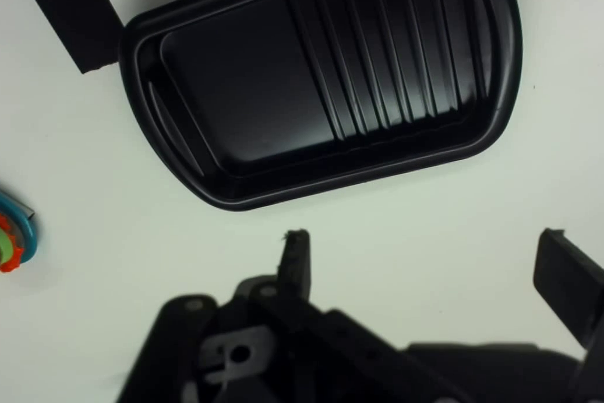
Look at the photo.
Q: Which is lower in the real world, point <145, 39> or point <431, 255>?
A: point <431, 255>
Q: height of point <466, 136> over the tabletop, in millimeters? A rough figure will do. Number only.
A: 19
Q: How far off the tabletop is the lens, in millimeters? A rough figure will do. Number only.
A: 299
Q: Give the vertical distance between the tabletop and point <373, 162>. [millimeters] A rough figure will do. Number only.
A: 18
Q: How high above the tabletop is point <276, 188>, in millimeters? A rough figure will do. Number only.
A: 21
